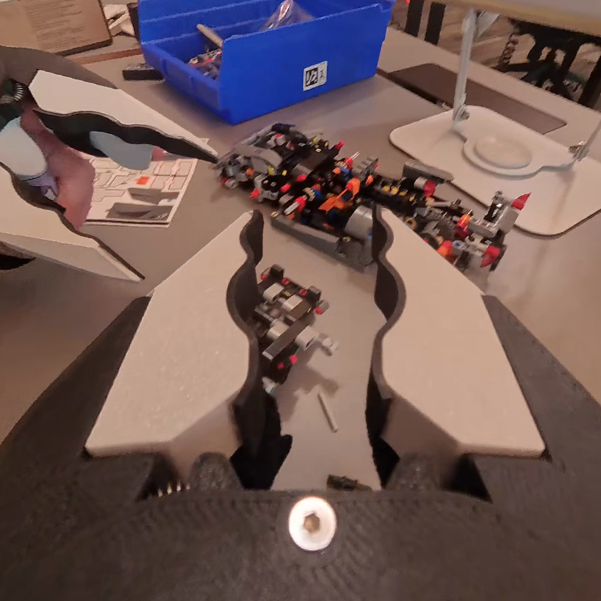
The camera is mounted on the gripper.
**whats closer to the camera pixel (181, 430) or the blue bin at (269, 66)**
Pixel (181, 430).

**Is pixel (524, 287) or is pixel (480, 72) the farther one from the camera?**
Pixel (480, 72).

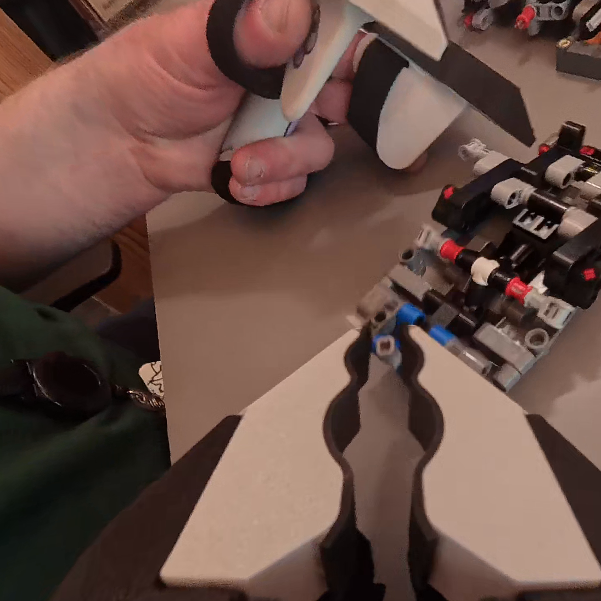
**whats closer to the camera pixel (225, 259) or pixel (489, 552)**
Pixel (489, 552).

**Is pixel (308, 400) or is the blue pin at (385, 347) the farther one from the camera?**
The blue pin at (385, 347).

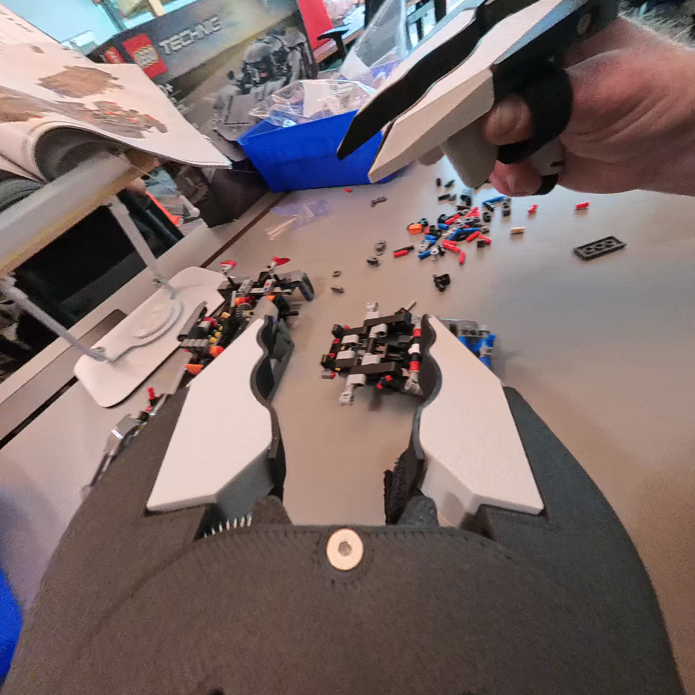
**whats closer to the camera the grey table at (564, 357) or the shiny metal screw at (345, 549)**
The shiny metal screw.

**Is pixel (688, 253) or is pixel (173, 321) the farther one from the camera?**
Pixel (173, 321).

